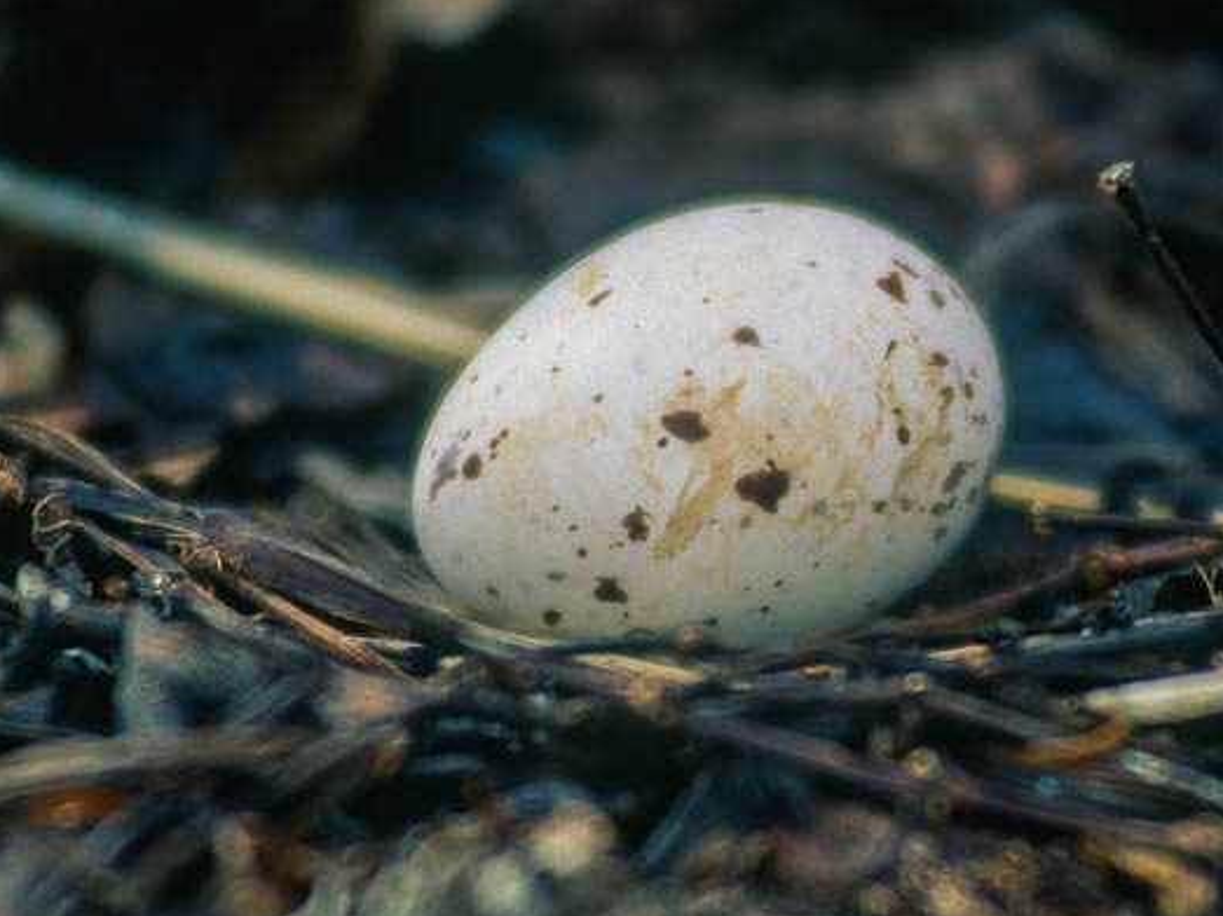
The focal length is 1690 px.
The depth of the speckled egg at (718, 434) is 0.114 meters.
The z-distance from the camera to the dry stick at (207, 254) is 0.162 meters.
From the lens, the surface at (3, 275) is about 0.166 meters away.
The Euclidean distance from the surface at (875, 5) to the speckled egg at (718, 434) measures 0.115 meters.
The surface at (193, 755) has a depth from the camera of 0.090 meters.
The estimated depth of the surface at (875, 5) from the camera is 0.214 meters.
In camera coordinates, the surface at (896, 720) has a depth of 0.097 meters.
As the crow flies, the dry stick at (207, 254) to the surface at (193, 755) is 0.082 meters.
